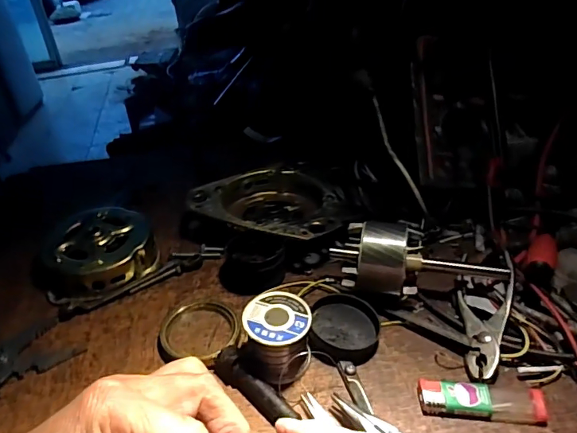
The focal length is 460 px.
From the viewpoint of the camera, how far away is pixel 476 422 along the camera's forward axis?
336mm

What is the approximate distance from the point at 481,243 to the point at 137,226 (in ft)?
1.175

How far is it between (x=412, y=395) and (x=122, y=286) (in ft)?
0.910

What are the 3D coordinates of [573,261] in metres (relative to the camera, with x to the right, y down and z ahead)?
(0.258, 0.041, 0.441)

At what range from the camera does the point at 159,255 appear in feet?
1.605

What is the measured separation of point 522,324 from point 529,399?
0.067 m

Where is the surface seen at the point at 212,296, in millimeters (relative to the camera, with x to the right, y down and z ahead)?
(-73, 77, 436)

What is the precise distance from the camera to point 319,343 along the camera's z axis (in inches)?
14.79

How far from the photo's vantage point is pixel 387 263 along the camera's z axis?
394 mm

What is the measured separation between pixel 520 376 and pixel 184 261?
0.309m

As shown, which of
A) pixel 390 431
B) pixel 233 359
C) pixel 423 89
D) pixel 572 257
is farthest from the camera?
pixel 423 89

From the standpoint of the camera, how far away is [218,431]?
236 millimetres

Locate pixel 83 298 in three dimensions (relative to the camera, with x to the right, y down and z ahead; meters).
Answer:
(-0.196, 0.078, 0.428)

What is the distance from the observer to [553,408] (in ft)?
1.125

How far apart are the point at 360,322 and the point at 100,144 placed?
263.1 cm

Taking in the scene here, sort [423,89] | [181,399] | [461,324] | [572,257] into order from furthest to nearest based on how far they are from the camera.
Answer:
[423,89]
[572,257]
[461,324]
[181,399]

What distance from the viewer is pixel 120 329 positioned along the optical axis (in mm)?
404

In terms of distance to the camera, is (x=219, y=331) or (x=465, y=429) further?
(x=219, y=331)

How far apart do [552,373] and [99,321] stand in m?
0.376

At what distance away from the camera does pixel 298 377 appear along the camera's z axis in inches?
14.39

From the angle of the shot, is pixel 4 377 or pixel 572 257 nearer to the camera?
pixel 4 377

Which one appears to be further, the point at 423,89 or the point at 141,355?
the point at 423,89

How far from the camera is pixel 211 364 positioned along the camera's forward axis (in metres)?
0.371
